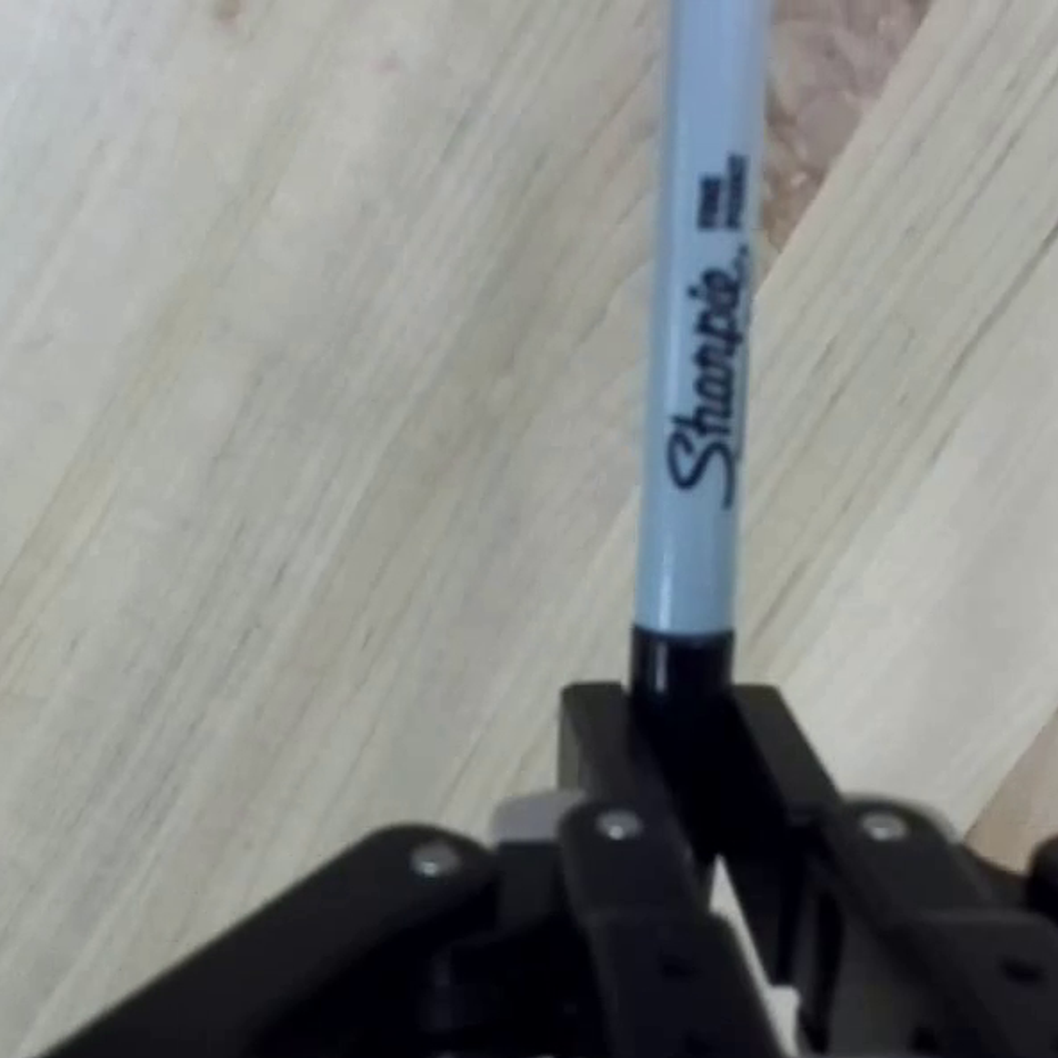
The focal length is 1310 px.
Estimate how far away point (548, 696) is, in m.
0.249
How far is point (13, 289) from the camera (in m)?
0.251
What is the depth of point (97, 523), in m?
0.256
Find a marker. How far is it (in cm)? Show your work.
Pixel: (677, 466)
Edges: (650, 348), (747, 354)
Size in the image = √((747 - 650)² + (354 - 348)²) = 97 px
True size ≈ 1.1 cm
Depth = focal length · true size / size in the image = 1310 · 1.1 / 97 = 14.9 cm
